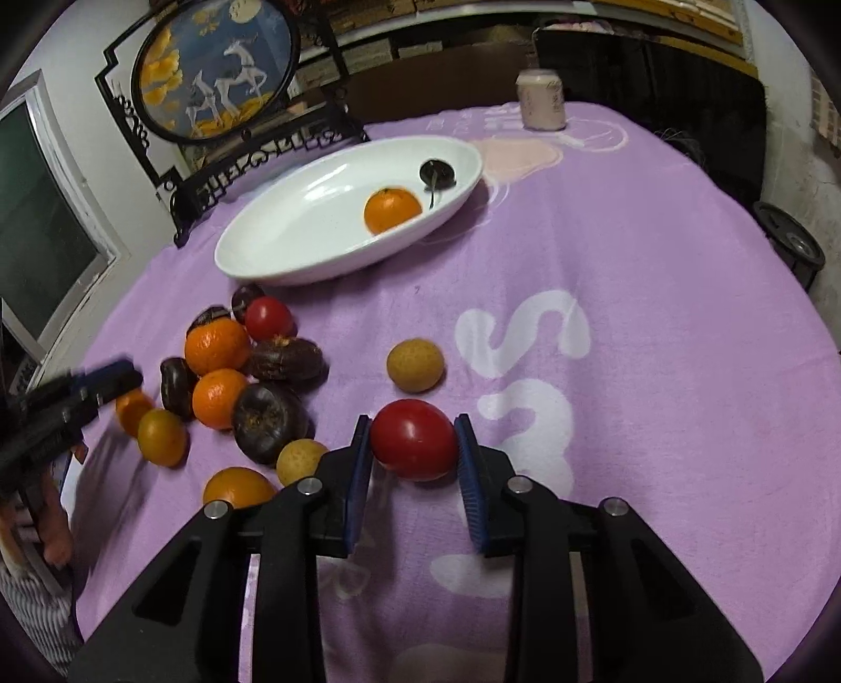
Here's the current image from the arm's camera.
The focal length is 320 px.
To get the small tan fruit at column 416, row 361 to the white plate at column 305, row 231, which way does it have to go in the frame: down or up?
up
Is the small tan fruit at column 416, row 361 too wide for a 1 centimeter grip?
yes
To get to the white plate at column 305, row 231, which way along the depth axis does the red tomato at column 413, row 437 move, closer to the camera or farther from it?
farther
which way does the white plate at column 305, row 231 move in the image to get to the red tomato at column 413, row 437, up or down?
down
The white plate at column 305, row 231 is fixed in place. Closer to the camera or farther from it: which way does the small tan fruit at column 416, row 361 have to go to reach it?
farther
